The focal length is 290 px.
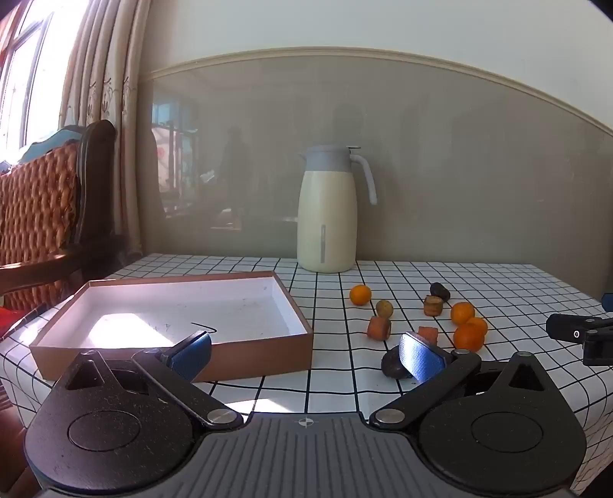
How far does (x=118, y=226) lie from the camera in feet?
2.339

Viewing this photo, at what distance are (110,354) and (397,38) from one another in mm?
929

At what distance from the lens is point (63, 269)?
456 millimetres

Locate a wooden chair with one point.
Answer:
(50,214)

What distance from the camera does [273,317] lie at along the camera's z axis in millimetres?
418

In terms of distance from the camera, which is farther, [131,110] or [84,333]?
[131,110]

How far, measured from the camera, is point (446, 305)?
0.457 metres

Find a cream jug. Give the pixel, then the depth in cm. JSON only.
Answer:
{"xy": [328, 208], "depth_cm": 58.5}

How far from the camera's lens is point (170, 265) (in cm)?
65.4

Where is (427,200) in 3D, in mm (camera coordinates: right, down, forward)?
(321, -170, 699)

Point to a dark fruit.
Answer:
(395, 364)

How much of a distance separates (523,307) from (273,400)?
48.1 cm

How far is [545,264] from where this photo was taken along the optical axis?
2.334ft

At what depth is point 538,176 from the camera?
64.3 centimetres

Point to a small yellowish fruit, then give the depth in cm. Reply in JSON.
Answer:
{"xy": [384, 308], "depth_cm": 41.3}

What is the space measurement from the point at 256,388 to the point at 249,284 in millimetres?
227

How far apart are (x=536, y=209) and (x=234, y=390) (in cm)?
94.1

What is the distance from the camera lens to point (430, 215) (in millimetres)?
708

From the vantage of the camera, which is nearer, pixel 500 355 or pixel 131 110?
pixel 500 355

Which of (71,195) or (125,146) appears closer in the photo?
(71,195)

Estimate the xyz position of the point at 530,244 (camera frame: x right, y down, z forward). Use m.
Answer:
(0.706, -0.062, 0.702)

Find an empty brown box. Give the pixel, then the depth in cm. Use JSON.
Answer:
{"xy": [172, 318], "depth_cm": 39.1}
